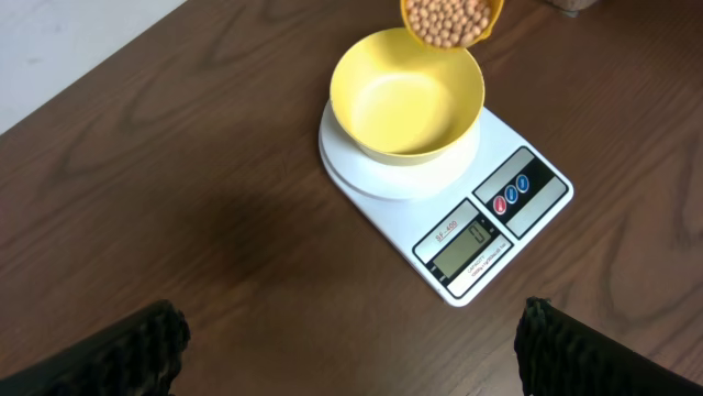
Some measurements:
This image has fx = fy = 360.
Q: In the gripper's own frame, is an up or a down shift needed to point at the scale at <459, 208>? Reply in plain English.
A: In the gripper's frame, pointing straight at the scale at <459, 208> requires the gripper to move down.
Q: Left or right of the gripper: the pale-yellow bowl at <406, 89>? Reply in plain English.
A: To bring the tool in line with the pale-yellow bowl at <406, 89>, nudge it right.
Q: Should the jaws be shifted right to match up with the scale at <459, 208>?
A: yes
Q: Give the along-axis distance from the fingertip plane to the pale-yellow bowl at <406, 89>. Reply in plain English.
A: Ignoring sideways offset, the pale-yellow bowl at <406, 89> is ahead of the fingertips along the gripper's pointing direction by 263 millimetres.
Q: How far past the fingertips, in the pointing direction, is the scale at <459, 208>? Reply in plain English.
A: Depth-wise, along the approach, the scale at <459, 208> lies in front of the fingers by 199 millimetres.
